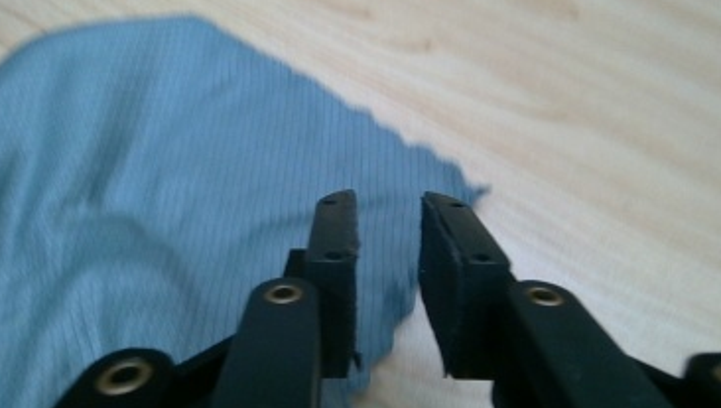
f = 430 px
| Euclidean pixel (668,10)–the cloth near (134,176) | 0.25 m. |
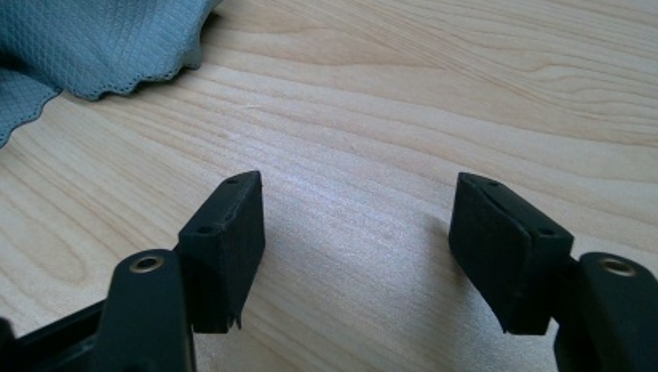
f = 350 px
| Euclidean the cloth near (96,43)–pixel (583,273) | 0.17 m. |
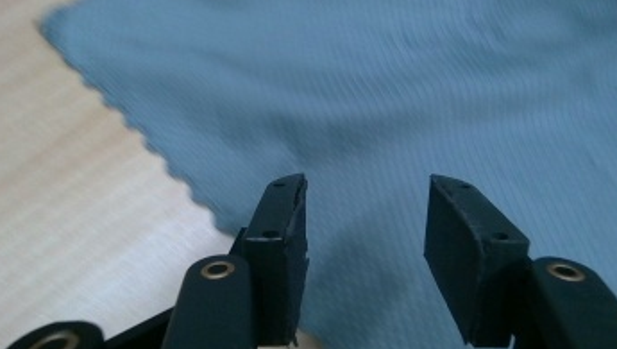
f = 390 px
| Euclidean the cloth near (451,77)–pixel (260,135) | 0.08 m. |
